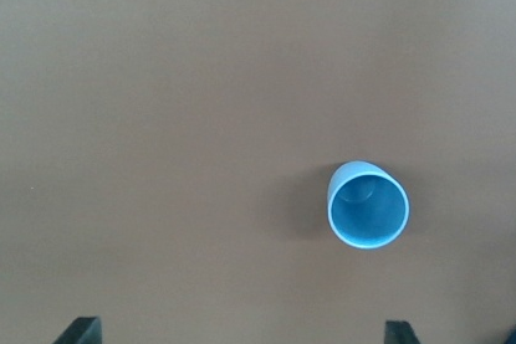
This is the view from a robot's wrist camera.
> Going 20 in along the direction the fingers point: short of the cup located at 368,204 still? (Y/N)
N.
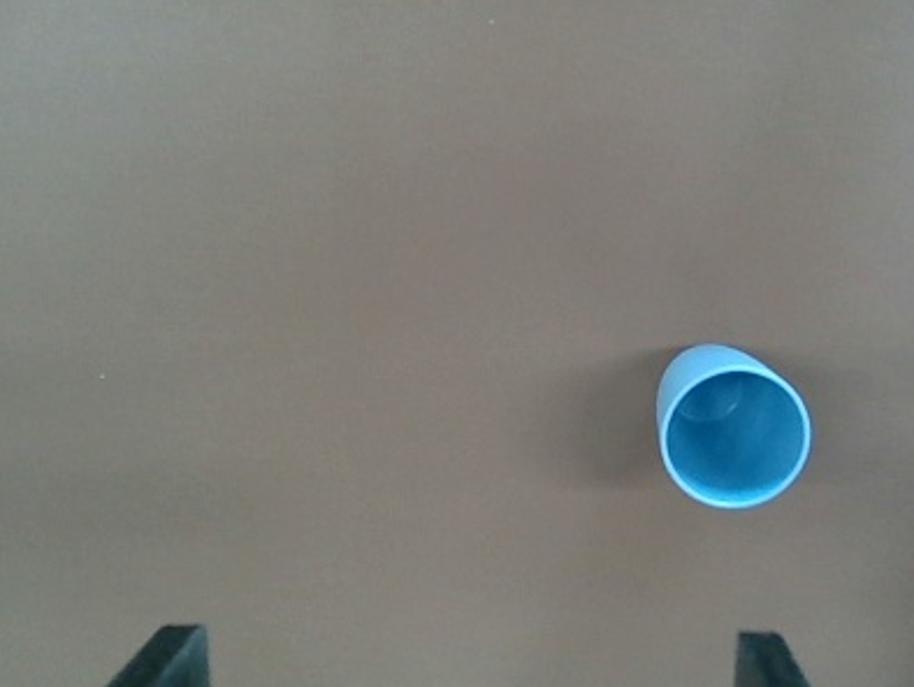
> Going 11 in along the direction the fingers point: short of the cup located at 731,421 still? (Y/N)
Y.
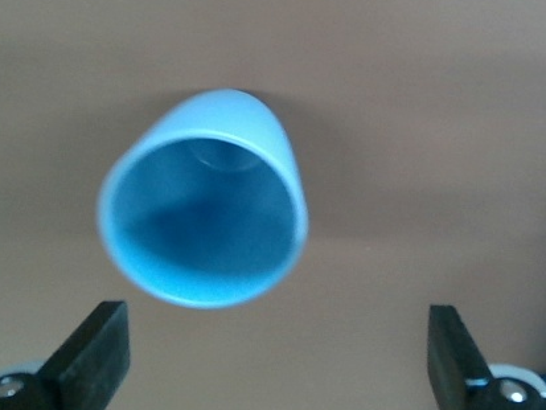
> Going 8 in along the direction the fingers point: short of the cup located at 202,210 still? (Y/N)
N.
